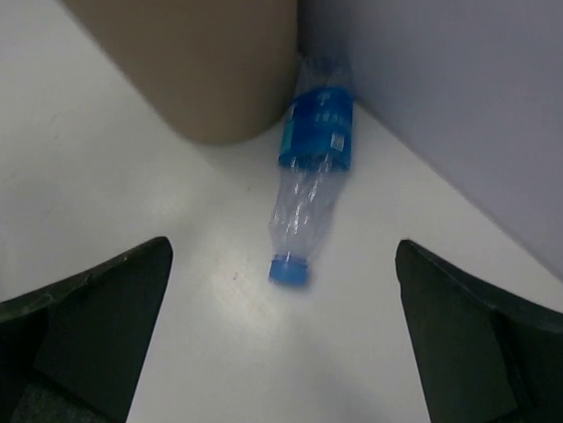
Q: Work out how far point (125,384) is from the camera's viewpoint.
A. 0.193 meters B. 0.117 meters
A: B. 0.117 meters
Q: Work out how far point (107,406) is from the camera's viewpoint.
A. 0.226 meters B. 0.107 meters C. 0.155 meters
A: B. 0.107 meters
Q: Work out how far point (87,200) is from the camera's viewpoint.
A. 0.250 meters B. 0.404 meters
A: B. 0.404 meters
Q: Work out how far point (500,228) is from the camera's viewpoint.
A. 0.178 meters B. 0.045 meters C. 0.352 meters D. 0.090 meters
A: C. 0.352 meters
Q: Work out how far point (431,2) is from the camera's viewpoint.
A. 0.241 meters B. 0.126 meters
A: A. 0.241 meters
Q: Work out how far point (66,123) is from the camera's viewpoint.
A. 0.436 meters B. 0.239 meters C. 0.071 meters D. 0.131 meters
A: A. 0.436 meters
